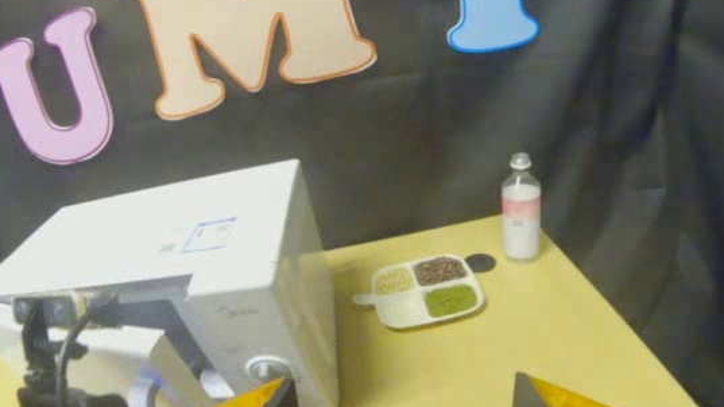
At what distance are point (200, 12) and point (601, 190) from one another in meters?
0.82

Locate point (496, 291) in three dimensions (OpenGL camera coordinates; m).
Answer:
(0.194, -0.146, -0.597)

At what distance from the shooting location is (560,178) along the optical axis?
0.75 metres

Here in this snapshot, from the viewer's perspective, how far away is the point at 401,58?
24.58 inches

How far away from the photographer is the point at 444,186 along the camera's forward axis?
74.9cm

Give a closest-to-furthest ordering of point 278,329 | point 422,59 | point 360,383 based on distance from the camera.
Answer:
1. point 278,329
2. point 360,383
3. point 422,59

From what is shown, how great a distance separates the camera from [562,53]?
2.037 feet

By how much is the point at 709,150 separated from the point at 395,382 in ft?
2.31

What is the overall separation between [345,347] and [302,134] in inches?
14.59

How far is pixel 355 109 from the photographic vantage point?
0.66 meters

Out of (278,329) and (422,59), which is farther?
(422,59)

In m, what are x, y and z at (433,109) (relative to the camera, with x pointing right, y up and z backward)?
(0.113, 0.171, -0.674)

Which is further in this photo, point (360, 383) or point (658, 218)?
point (658, 218)

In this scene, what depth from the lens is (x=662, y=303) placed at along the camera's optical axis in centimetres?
82.8

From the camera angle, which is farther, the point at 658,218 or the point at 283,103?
the point at 658,218

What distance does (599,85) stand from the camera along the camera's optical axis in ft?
2.16

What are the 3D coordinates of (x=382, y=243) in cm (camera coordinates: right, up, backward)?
(3.6, -8.2, -78.7)

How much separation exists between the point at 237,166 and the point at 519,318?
50.9 centimetres

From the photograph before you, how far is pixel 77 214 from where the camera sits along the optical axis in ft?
1.81

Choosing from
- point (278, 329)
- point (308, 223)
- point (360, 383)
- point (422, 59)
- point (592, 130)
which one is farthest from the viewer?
point (592, 130)

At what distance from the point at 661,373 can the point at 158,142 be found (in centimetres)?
82.0

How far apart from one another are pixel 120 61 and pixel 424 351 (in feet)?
2.20

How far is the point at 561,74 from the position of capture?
0.64 meters
